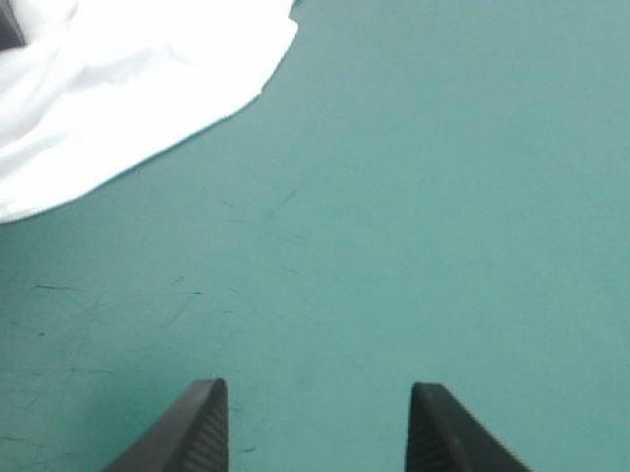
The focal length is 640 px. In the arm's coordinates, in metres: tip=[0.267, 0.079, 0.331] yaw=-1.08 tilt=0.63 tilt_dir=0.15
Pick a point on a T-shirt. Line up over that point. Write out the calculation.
T-shirt: pixel (91, 94)
Spot straight below the gripper: (202, 412)
Error right in the picture ≈ -0.073 m
Error up in the picture ≈ 0.173 m
Picture right, in the arm's axes = (cos(yaw), sin(yaw)) = (cos(-1.08), sin(-1.08)) = (0.471, -0.882)
Picture up, in the arm's axes = (-sin(yaw), cos(yaw)) = (0.882, 0.471)
Move = error right × picture right + error up × picture up = -0.073 × (0.471, -0.882) + 0.173 × (0.882, 0.471) = (0.118, 0.146) m
Goal = tip + move = (0.267, 0.079) + (0.118, 0.146) = (0.385, 0.225) m
Distance to move = √(0.118² + 0.146²) = 0.188 m
Already lined up (within 0.02 m)? 0.188 ≥ 0.02, so no
